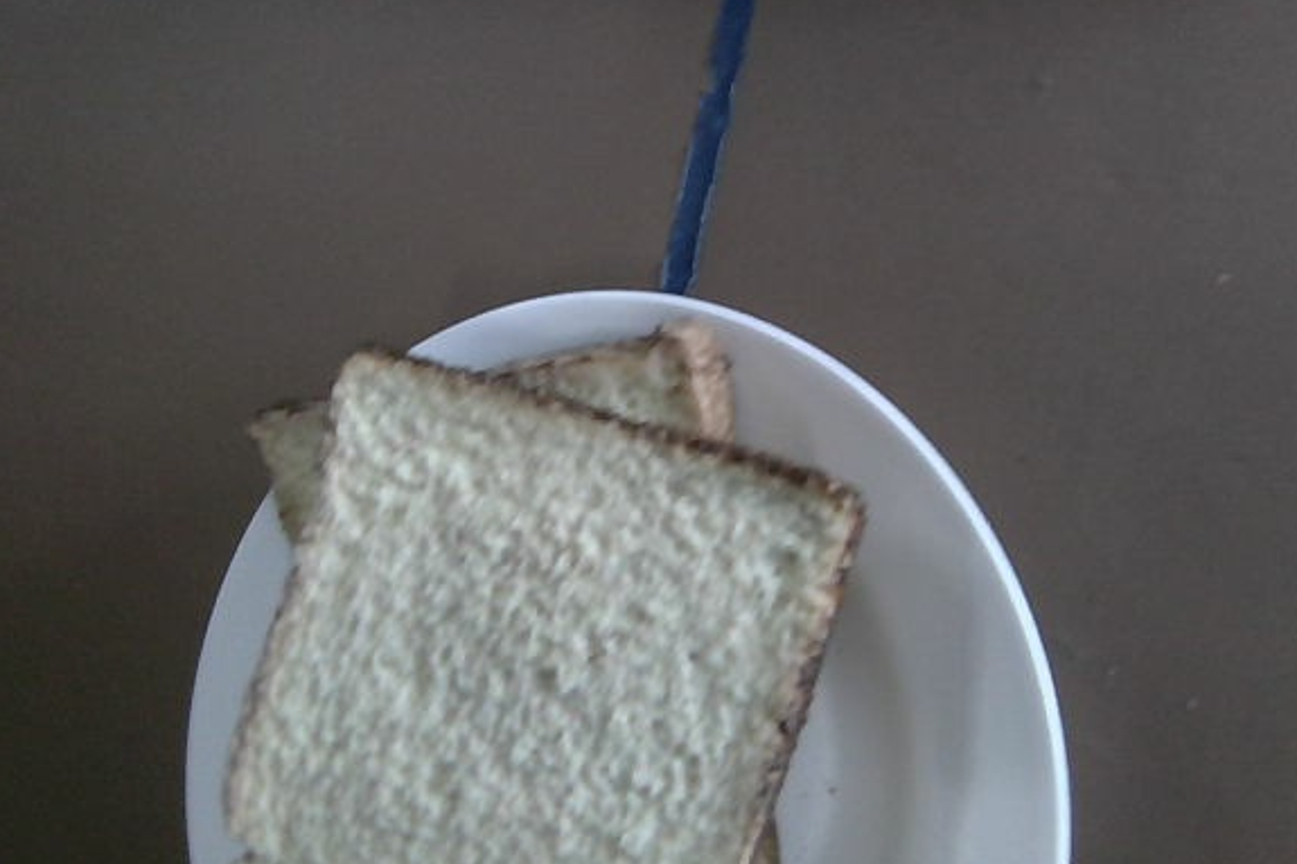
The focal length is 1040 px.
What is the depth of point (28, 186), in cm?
35.9
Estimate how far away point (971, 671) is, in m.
0.204
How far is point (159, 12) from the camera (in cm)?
35.2
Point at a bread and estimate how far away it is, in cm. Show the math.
Pixel: (542, 659)
Edge pixels: (277, 620), (786, 762)
Size in pixels = √((786 − 277)² + (762 − 620)²) = 528 px
Real size ≈ 11.2 cm
Distance = focal length × real size / size in pixels = 1040 × 11.2 / 528 = 22.1 cm
